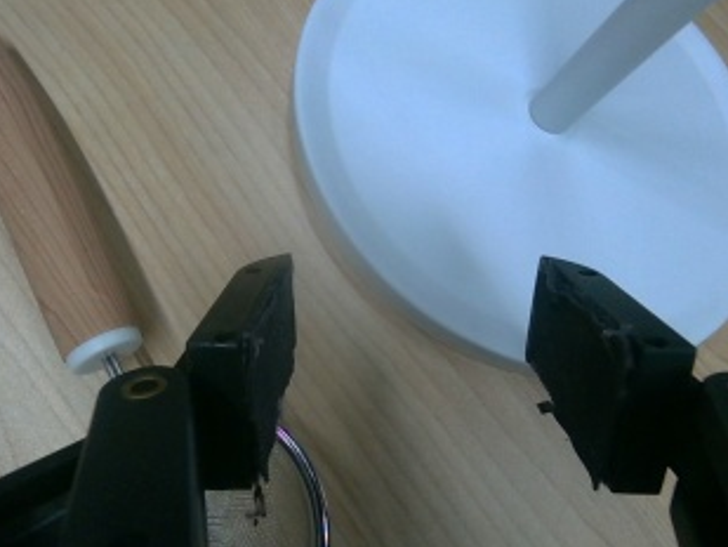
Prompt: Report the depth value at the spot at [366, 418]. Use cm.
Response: The spot at [366, 418] is at a depth of 16.7 centimetres.

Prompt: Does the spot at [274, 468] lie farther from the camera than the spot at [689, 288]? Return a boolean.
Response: false

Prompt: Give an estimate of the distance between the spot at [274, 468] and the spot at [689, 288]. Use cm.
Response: The 3D distance between the spot at [274, 468] and the spot at [689, 288] comes to 16.6 centimetres.

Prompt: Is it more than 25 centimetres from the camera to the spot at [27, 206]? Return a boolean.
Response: false

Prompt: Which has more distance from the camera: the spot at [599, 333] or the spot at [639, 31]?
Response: Of the spot at [639, 31] and the spot at [599, 333], the camera is farther from the spot at [639, 31].

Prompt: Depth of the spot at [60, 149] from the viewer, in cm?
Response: The scene depth at the spot at [60, 149] is 15.7 centimetres.

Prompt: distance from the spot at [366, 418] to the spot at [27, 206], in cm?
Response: The 3D distance between the spot at [366, 418] and the spot at [27, 206] comes to 11.9 centimetres.

